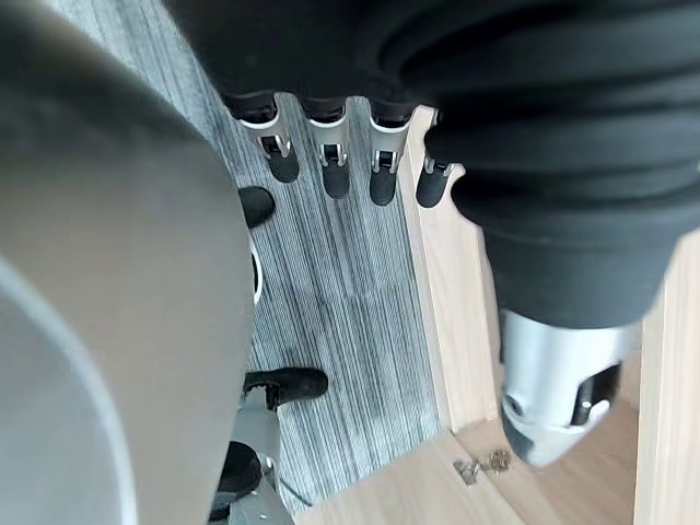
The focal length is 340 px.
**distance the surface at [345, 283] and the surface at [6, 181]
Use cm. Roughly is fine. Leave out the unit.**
58

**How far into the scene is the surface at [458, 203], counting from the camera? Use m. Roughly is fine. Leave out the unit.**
0.06

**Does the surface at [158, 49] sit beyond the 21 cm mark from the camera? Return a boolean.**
true

